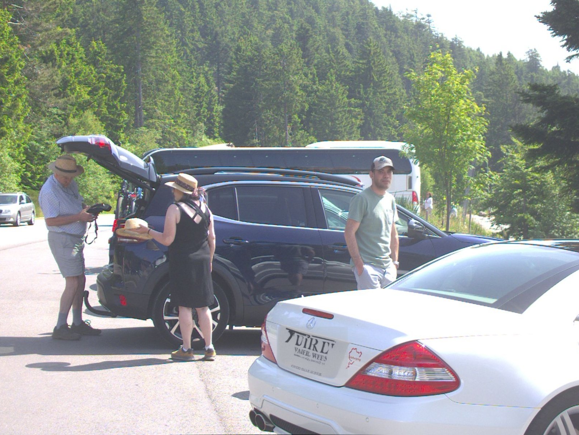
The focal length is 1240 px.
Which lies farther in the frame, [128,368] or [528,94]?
[528,94]

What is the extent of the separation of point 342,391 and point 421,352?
1.61 feet

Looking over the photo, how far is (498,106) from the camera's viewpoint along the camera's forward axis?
27.3 m

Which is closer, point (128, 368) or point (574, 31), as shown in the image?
point (128, 368)

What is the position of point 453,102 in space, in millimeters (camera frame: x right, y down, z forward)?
(3526, -2464, 26747)

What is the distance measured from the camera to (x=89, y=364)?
10422 mm

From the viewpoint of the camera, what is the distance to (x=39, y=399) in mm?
8795

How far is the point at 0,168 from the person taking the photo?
235 feet

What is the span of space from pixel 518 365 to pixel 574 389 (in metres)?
0.28

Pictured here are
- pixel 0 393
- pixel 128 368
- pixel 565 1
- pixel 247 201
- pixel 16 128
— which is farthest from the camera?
pixel 16 128

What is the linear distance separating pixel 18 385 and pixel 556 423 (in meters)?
5.07

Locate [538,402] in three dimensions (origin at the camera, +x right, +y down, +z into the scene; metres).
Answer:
(1.09, 0.81, 5.47)

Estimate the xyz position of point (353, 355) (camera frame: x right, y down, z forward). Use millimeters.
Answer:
(294, 627, 5703)

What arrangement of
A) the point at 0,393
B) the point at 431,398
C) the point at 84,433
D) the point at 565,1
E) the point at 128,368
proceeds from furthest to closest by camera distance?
the point at 565,1 > the point at 128,368 > the point at 0,393 > the point at 84,433 > the point at 431,398

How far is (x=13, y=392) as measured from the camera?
356 inches

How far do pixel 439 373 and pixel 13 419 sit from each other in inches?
148

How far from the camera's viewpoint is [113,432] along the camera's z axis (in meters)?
7.66

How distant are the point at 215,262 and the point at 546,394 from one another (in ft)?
17.8

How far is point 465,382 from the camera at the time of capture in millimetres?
5431

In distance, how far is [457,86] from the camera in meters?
26.7

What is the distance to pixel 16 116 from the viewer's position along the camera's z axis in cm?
7835

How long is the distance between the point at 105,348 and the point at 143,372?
1.62 m

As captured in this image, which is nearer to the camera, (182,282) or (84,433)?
(84,433)
